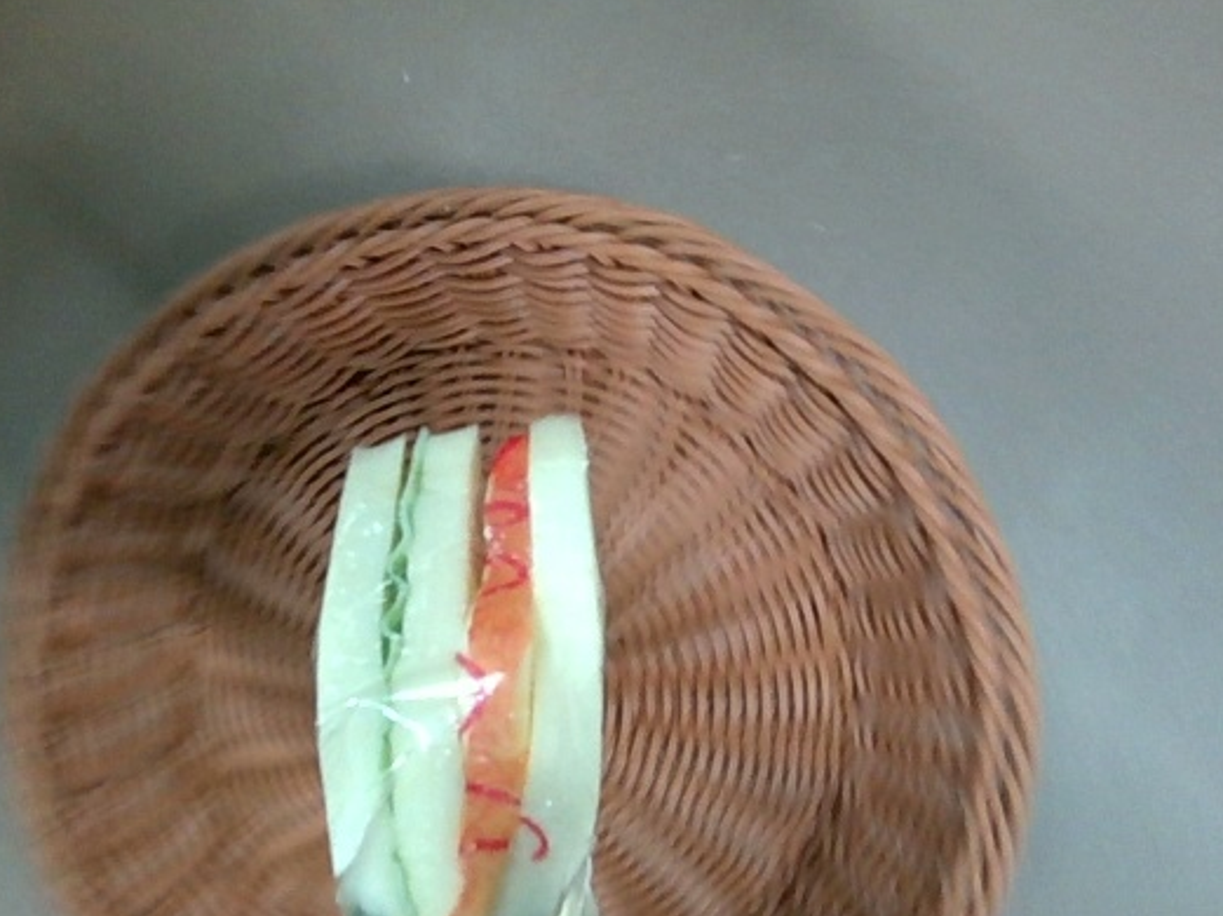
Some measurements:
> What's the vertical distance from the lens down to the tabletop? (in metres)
About 0.291 m.
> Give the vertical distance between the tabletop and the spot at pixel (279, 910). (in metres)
About 0.016 m.
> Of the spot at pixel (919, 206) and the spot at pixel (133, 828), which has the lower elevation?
The spot at pixel (919, 206).
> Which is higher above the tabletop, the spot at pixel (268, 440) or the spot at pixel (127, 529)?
The spot at pixel (127, 529).
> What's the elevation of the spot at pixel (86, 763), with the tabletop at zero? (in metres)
About 0.039 m.
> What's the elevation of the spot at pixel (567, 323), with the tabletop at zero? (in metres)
About 0.026 m.
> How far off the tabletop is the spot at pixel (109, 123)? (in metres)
About 0.000 m.
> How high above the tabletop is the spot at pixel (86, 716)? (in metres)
About 0.038 m.
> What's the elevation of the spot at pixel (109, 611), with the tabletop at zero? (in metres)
About 0.033 m.
